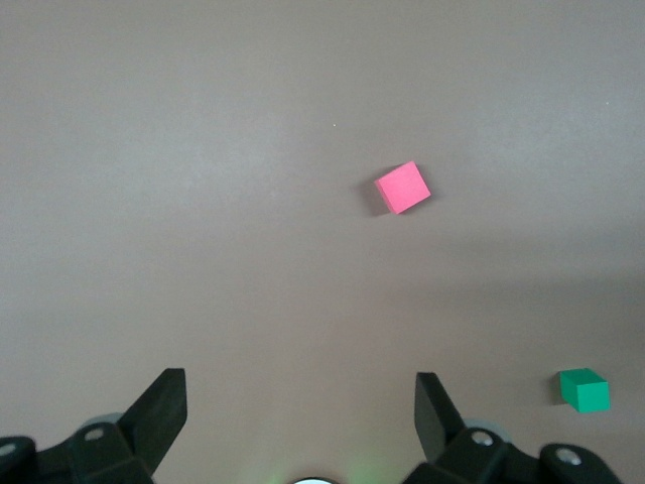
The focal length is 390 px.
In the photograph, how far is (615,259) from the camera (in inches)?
25.57

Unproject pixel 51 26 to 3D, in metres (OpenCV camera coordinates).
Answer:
(-0.442, -0.355, 0.627)

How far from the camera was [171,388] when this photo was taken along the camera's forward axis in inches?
5.36

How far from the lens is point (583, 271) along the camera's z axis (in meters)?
0.65

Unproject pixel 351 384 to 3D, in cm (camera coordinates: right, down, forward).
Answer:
(4.6, 24.7, 69.7)

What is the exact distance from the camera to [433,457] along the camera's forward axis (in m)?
0.09

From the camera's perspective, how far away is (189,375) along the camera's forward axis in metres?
0.70

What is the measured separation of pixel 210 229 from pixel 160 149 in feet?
0.51

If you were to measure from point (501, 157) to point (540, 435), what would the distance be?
0.50 metres

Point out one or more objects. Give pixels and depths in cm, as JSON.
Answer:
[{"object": "pink cube", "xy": [403, 187], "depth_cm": 58.6}, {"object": "green cube", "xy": [585, 389], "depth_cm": 63.3}]

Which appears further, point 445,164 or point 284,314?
point 284,314

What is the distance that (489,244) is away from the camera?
653 millimetres

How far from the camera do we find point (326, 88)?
2.053 feet

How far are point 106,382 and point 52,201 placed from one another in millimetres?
339

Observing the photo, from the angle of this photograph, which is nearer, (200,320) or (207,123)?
(207,123)

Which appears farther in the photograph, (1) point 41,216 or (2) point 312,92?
(1) point 41,216

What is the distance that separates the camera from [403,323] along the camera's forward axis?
26.67 inches

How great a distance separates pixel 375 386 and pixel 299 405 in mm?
141
